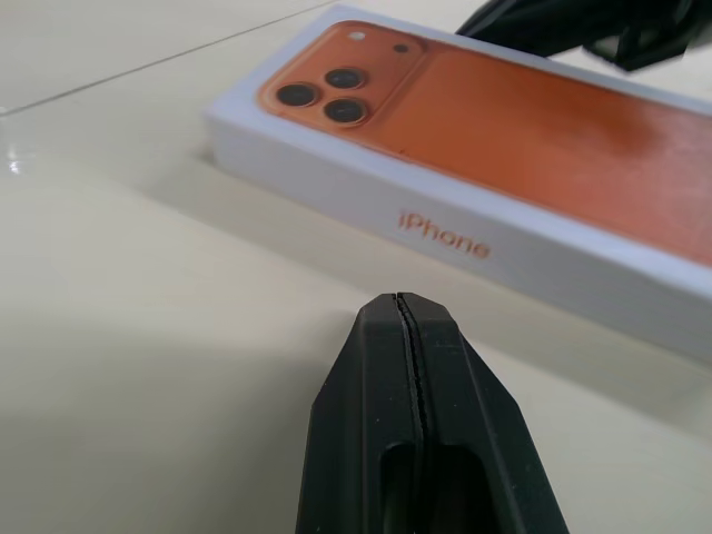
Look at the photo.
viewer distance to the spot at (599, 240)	0.114 meters
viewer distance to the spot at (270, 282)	0.129 meters
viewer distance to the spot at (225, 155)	0.155 meters
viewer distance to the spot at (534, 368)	0.118 meters
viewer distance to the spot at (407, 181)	0.125 meters
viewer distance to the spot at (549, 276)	0.123 meters
